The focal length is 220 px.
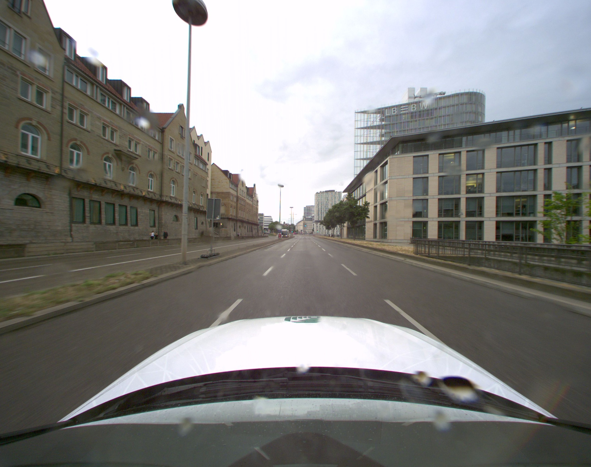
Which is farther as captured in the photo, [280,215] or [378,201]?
[280,215]

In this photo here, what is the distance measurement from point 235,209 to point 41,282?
61389mm

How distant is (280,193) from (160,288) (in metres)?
45.3

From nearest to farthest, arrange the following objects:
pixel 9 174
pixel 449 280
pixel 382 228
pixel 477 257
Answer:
pixel 449 280 < pixel 477 257 < pixel 9 174 < pixel 382 228

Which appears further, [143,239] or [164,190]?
[164,190]

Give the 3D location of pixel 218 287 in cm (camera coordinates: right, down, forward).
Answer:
(-230, 155, 624)

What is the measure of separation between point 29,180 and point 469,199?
50.5m

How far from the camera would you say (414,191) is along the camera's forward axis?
37.9 meters

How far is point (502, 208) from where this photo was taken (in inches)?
1306

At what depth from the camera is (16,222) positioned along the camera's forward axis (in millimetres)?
15686

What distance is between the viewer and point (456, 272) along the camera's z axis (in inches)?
298

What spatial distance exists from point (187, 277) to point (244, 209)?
68.7 meters

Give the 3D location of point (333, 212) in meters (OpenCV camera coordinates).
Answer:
(9.07, -5.06, 58.55)

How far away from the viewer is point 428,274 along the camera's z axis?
7920mm

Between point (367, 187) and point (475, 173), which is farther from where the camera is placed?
point (367, 187)

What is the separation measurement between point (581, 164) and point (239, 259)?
46.0 metres

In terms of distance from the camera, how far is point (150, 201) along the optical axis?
2956 centimetres

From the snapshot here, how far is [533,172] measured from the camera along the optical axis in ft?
105

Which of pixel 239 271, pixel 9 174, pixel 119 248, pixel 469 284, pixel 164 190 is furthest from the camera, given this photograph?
pixel 164 190

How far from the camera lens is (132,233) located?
86.7ft

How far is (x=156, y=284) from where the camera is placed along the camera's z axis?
699 centimetres

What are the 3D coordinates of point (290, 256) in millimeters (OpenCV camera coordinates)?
(-622, 1647, 15206)

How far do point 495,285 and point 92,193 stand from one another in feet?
99.8
